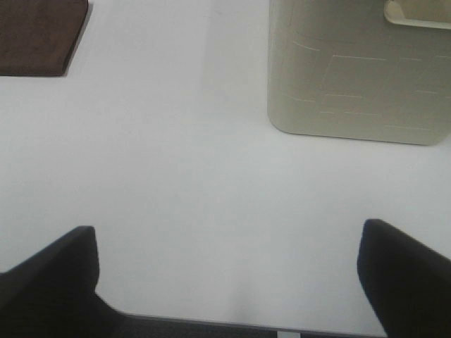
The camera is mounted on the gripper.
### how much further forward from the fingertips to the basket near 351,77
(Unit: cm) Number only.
22.9

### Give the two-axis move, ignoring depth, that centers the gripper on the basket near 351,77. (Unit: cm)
right 12.2 and up 2.4

